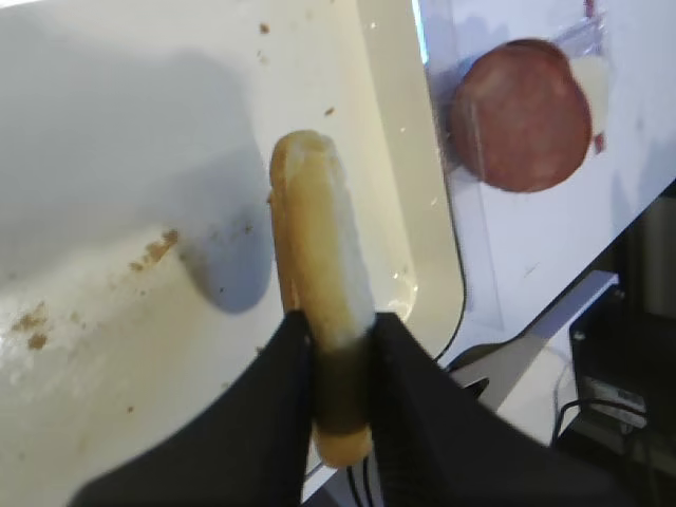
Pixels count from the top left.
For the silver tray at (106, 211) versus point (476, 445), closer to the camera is point (476, 445).
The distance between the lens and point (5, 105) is 148 millimeters.
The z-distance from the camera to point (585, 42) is 339 millimeters.
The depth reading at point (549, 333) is 439 millimeters.
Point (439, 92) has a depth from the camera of 235 millimeters.
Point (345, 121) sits 225 millimeters from the camera.
